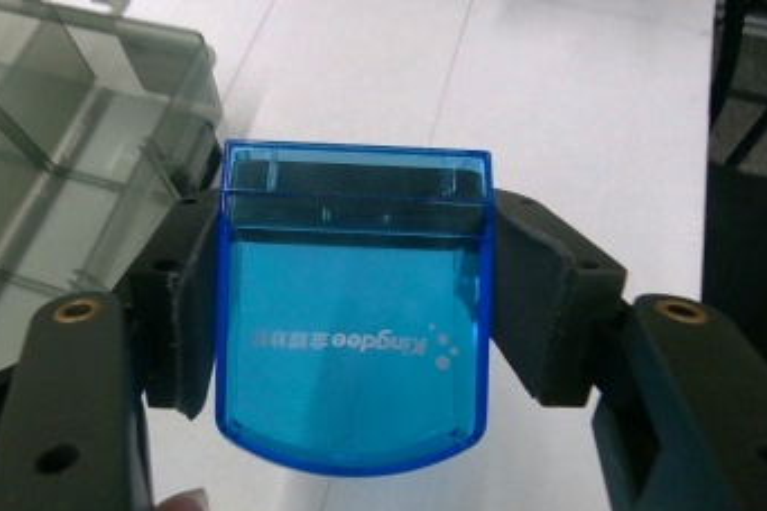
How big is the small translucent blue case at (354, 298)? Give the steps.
True span ≈ 6.2 cm
Edges: (349, 474), (359, 147)
Apparent span = √((359 - 349)² + (474 - 147)²) = 327 px
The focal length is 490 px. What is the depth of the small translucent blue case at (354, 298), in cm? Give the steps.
Distance = focal length · true span / apparent span = 490 · 6.2 / 327 = 9.3 cm
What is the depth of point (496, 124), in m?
0.208
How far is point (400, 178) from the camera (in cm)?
9.7
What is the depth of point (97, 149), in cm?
20.7
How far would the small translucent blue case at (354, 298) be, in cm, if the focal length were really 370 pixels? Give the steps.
Distance = focal length · true span / apparent span = 370 · 6.2 / 327 = 7.0 cm
